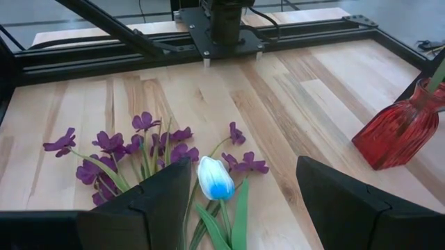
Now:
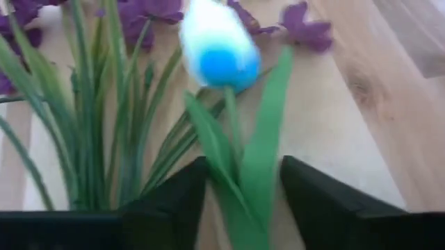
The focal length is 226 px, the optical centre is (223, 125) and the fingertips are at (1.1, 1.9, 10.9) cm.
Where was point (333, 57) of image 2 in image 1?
[273, 175]
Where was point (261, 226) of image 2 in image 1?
out of view
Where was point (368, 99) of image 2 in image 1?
[292, 199]
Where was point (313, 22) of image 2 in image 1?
[258, 160]
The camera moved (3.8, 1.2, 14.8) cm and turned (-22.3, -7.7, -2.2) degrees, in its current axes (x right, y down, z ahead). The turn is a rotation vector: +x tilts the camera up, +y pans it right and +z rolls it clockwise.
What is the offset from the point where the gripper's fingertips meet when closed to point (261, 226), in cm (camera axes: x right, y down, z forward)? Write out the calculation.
Same point in image 1: out of view, so can't triangulate
Depth by eye ≈ 9.2 cm
Right of the camera = (x − centre x) × depth ÷ focal length = (261 − 223) × 9.2 ÷ 226 = 1.5 cm
Down from the camera = (y − centre y) × depth ÷ focal length = (226 − 125) × 9.2 ÷ 226 = 4.1 cm
Offset = (right, down, depth) − fingertips = (1.5, 4.1, 9.2) − (1.1, 1.9, 10.9) = (0.4, 2.2, -1.7) cm
Would closing now pinch that exact spot? maybe
